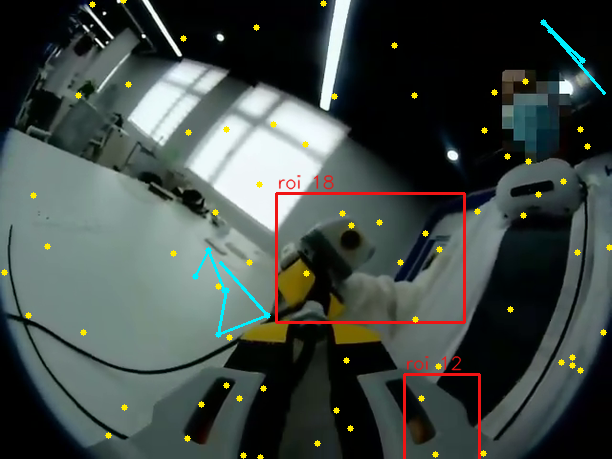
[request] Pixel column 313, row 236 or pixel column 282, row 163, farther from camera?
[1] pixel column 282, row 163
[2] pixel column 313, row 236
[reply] 1
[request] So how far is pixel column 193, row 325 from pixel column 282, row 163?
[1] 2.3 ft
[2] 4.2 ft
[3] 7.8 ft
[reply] 3
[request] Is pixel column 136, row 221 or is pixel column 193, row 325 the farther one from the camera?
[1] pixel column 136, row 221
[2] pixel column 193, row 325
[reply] 1
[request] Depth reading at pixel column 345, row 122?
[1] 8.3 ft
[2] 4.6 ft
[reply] 1
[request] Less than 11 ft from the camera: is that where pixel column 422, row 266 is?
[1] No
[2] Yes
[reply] 2
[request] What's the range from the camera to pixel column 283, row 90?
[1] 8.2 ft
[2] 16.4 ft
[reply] 1
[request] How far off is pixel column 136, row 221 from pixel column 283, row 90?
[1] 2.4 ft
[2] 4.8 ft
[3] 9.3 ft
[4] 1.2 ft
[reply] 3
